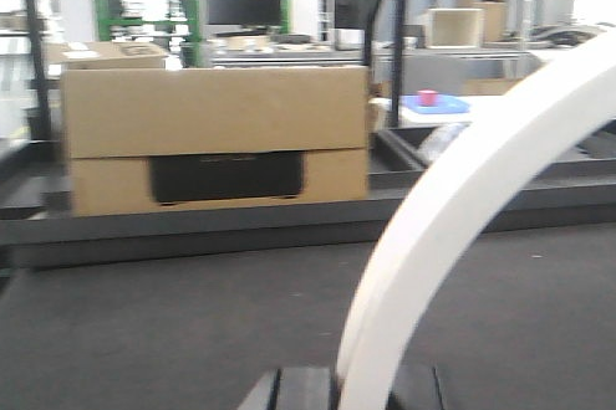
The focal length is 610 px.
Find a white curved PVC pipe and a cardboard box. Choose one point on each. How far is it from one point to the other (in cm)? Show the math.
White curved PVC pipe: at (564, 101), depth ≈ 8.1 cm
Cardboard box: at (188, 138), depth ≈ 92.7 cm
Gap across the image ≈ 29.4 cm
Depth gap = 92.7 − 8.1 = 84.6 cm
Total distance = √(gap across the image² + depth gap²) = √(29.4² + 84.6²) = 89.6 cm
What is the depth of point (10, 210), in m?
1.244
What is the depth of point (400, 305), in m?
0.086
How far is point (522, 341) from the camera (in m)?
0.750
